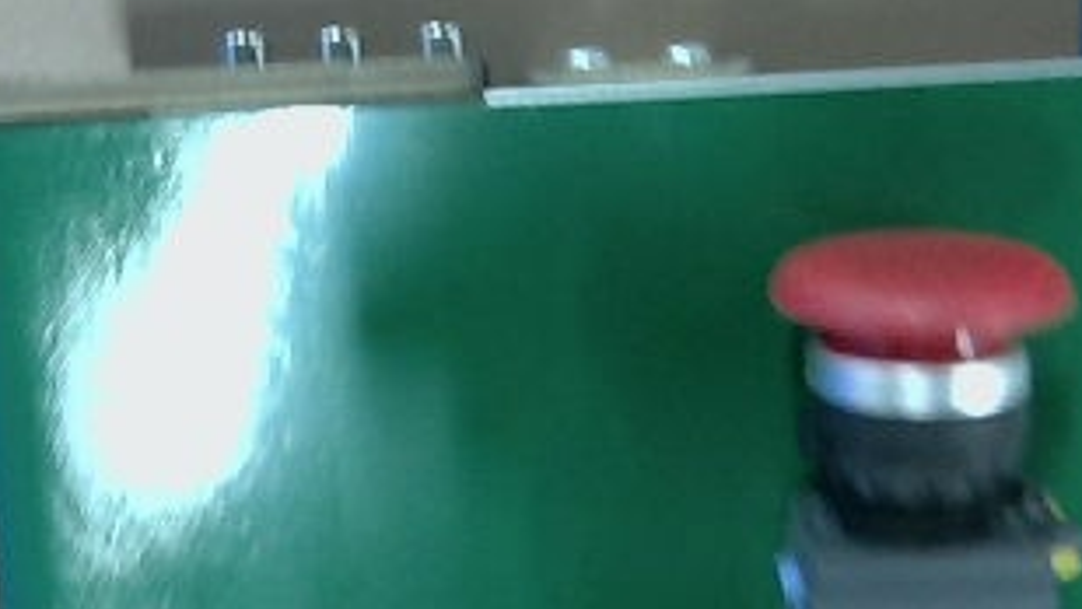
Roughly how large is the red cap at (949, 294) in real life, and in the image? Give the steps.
True span ≈ 4.3 cm
Opposite edges: (772, 294), (1073, 294)
Span in pixels = 1073 - 772 = 301 px
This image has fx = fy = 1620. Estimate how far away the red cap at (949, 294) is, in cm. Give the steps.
Distance = focal length * true span / span in pixels = 1620 * 4.3 / 301 = 23.1 cm
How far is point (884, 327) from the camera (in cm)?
22.4
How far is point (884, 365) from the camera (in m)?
0.225
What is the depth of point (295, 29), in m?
0.299
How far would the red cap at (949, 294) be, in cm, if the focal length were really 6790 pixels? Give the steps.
Distance = focal length * true span / span in pixels = 6790 * 4.3 / 301 = 97.0 cm
